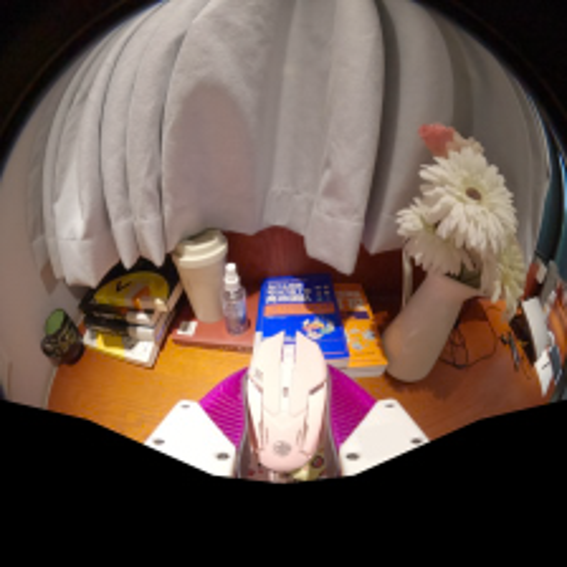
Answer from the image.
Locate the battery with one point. not in view
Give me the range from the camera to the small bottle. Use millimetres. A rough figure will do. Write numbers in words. three hundred twenty-seven millimetres
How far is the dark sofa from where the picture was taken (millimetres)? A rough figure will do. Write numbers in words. not found
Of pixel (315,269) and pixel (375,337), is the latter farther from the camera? no
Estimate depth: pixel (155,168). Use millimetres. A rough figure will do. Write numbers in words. one hundred ninety-four millimetres
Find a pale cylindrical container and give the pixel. (201,274)
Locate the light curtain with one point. (254,127)
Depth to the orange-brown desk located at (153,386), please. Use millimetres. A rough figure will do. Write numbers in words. two hundred ninety-eight millimetres
